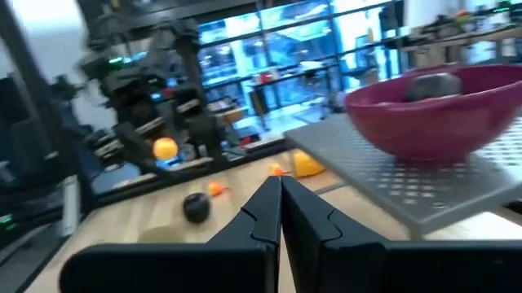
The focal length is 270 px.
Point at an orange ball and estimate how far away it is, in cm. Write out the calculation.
Pixel: (165, 146)
Edge pixels: (153, 148), (178, 148)
Apparent size = 178 - 153 = 25 px
True size ~ 3.2 cm
Distance from the camera = focal length * true size / apparent size = 270 * 3.2 / 25 = 34.6 cm
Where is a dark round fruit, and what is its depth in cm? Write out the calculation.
Pixel: (196, 202)
Edge pixels: (196, 193), (196, 223)
Apparent size = 223 - 193 = 30 px
True size ~ 5.7 cm
Distance from the camera = focal length * true size / apparent size = 270 * 5.7 / 30 = 51.3 cm
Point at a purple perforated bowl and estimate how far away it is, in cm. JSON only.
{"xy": [434, 129], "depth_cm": 19.3}
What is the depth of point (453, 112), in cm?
17.8
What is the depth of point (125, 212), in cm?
64.6
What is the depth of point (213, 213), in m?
0.537
